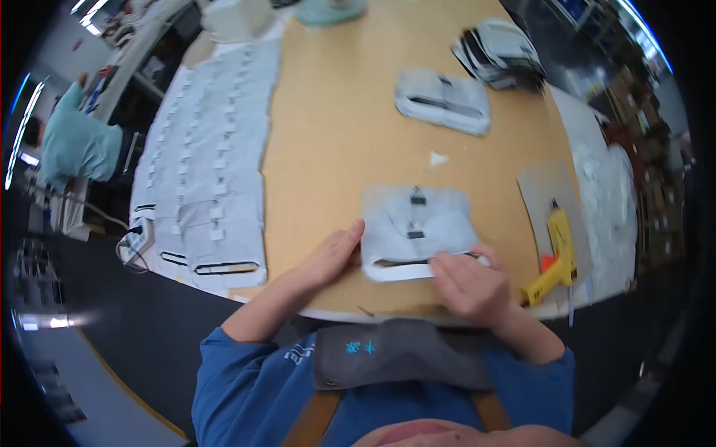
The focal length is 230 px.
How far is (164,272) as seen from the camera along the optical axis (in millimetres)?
414

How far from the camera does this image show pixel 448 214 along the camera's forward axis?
367 mm

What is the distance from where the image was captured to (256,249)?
15.12 inches

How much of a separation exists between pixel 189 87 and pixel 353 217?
62.6cm

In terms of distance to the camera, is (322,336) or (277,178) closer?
(322,336)

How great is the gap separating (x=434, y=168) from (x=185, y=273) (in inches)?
21.84

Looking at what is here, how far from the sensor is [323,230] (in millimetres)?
383

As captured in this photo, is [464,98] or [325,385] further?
[464,98]

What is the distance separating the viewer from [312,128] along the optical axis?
42.3 cm

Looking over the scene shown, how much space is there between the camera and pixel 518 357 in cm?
20.7

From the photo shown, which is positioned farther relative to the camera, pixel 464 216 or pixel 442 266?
pixel 464 216

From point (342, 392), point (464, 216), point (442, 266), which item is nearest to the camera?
point (342, 392)

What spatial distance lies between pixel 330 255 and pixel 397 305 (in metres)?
0.16

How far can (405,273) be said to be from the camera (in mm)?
281

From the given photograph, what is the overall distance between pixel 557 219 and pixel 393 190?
0.35 meters

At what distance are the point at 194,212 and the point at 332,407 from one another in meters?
0.43

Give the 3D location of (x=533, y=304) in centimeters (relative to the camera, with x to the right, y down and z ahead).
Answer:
(36.1, 17.0, 32.0)

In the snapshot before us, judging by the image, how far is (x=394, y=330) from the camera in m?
0.27

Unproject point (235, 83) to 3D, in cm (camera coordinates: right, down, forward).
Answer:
(-28.6, -33.8, 44.8)

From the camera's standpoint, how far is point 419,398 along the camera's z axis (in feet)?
0.58

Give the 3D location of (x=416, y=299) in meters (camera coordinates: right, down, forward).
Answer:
(0.110, 0.135, 0.356)

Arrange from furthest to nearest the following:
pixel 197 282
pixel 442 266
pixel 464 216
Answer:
pixel 197 282 > pixel 464 216 > pixel 442 266

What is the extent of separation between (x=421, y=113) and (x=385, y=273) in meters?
0.32
